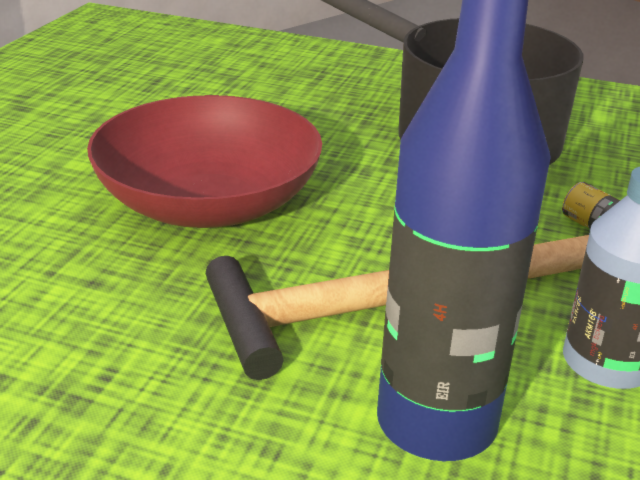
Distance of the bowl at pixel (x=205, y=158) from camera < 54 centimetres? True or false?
False.
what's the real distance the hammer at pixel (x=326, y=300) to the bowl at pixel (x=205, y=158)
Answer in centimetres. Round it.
25
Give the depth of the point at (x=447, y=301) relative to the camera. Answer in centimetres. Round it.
45
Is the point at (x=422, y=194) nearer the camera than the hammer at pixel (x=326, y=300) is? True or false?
True.
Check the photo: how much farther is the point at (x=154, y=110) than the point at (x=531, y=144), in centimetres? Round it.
38
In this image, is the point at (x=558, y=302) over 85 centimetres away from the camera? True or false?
False.
